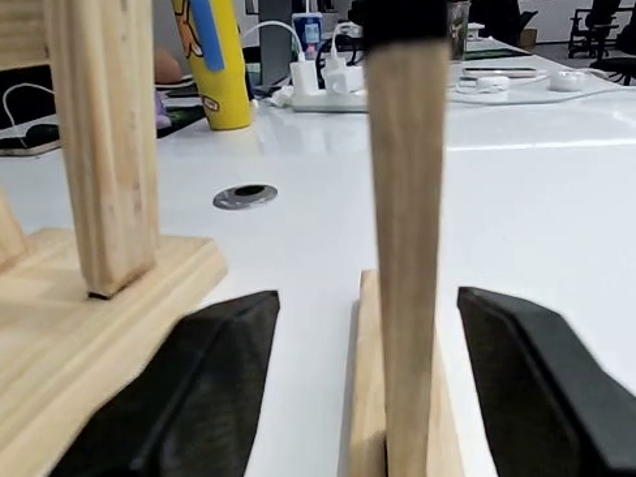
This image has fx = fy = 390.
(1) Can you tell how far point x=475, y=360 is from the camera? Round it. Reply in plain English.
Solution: 0.09 meters or so.
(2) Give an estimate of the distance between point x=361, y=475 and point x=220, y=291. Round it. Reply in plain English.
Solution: Somewhere around 0.16 meters.
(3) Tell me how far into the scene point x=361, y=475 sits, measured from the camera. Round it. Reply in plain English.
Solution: The camera is 0.11 meters from point x=361, y=475.
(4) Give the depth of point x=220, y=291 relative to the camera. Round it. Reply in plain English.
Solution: I'd say 0.24 meters.
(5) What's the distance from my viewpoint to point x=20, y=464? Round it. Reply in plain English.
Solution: Depth: 0.14 meters.
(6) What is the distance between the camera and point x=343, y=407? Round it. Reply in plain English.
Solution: Around 0.15 meters.
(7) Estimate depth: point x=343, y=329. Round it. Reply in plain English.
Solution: 0.20 meters or so.
